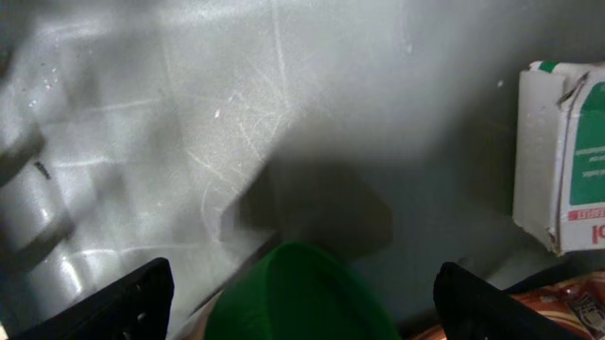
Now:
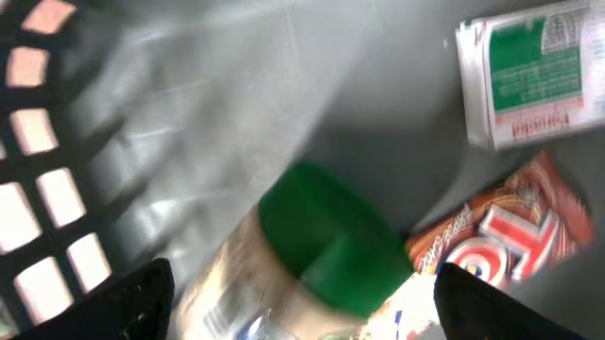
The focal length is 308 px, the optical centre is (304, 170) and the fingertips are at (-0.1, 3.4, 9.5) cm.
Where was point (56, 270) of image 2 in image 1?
out of view
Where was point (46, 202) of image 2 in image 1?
out of view
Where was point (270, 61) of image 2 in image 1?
[246, 80]
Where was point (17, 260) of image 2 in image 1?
out of view
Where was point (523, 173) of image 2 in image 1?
[584, 283]
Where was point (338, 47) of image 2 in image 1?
[345, 71]
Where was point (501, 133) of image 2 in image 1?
[574, 234]
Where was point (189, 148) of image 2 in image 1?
[130, 187]
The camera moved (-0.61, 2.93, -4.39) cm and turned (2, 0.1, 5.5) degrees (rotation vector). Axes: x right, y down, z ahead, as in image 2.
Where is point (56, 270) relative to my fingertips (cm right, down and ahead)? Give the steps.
Same point in image 1: out of view, so can't triangulate
Estimated depth ≈ 14.0 cm
Right of the camera = (x - centre x) × depth / focal length = (56 - 304) × 14.0 / 308 = -11.3 cm
Down from the camera = (y - centre y) × depth / focal length = (270 - 170) × 14.0 / 308 = 4.5 cm
Offset = (right, down, depth) - fingertips = (-11.3, 4.5, 14.0) - (-0.1, 3.4, 9.5) = (-11.2, 1.1, 4.5) cm
Would the fingertips close on that exact spot? no
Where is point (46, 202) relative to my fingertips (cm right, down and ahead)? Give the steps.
Same point in image 1: out of view, so can't triangulate
Estimated depth ≈ 14.0 cm
Right of the camera ≈ -11.9 cm
Down from the camera ≈ 1.5 cm
Offset = (right, down, depth) - fingertips = (-11.9, 1.5, 14.0) - (-0.1, 3.4, 9.5) = (-11.8, -1.9, 4.5) cm
Would the fingertips close on that exact spot? no
